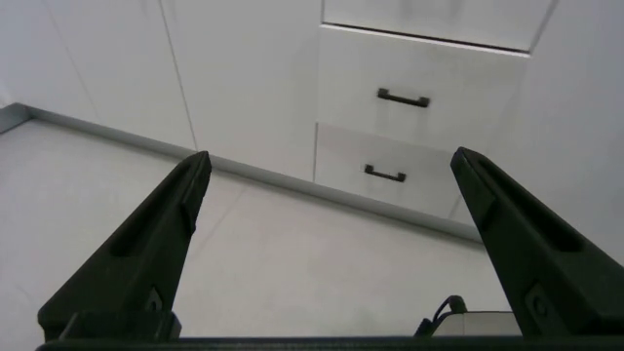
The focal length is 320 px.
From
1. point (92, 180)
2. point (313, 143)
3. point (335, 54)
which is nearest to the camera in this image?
point (335, 54)

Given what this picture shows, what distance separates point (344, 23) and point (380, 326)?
65.3 centimetres

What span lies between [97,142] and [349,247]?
1.00 m

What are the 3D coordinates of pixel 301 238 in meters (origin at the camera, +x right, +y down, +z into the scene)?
(-0.030, 0.161, 0.890)

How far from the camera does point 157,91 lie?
914 mm

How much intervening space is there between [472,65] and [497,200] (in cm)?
56.9

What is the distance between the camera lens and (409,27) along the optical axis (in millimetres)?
591

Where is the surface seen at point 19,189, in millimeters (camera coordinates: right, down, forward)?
(-945, 31, 1024)

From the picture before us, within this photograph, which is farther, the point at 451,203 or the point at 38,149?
the point at 38,149

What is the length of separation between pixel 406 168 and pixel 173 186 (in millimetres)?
724

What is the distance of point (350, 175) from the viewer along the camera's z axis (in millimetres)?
847

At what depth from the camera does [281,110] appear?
797 millimetres

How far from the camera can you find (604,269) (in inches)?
2.92

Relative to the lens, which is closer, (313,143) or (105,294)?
(105,294)

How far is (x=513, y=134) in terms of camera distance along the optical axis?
0.65 m

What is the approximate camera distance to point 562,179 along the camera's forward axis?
67.2 cm

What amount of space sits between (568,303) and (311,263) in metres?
0.79

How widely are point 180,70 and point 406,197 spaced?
0.68 m

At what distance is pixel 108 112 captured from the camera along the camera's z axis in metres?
1.05

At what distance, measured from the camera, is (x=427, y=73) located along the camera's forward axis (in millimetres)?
610

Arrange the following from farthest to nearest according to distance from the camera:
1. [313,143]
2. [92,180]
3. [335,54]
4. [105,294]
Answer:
1. [92,180]
2. [313,143]
3. [335,54]
4. [105,294]

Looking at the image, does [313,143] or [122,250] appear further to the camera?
[313,143]

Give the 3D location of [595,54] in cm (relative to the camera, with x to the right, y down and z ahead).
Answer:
(46.4, -20.7, 52.6)
